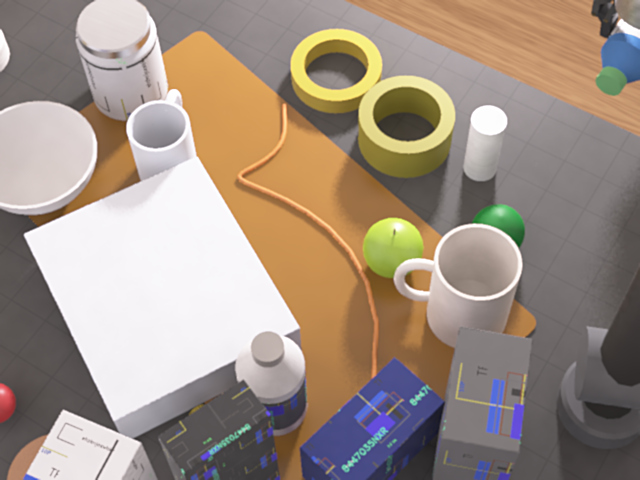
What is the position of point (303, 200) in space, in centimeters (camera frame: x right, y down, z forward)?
(-1.8, -4.4, 123.0)

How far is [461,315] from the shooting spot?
3.523ft

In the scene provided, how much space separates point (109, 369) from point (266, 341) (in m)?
0.17

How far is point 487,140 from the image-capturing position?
117.5 centimetres

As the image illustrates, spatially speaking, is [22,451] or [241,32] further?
[241,32]

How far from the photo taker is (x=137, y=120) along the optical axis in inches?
47.16

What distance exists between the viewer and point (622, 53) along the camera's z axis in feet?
3.85

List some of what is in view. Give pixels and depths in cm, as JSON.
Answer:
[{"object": "box", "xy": [375, 429], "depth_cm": 100.9}]

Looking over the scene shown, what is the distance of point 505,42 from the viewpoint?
2469 mm

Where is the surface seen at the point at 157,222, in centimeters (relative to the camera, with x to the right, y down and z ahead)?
(-16.8, -1.8, 115.0)

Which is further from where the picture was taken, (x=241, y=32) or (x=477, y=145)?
(x=241, y=32)

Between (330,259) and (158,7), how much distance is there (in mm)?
418

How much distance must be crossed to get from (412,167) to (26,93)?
465 millimetres

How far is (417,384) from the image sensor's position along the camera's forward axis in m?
1.03

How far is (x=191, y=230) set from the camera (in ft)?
3.75

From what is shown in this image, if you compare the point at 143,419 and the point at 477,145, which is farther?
the point at 477,145

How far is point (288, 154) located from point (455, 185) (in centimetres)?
19.1

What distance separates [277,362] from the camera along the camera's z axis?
990 mm
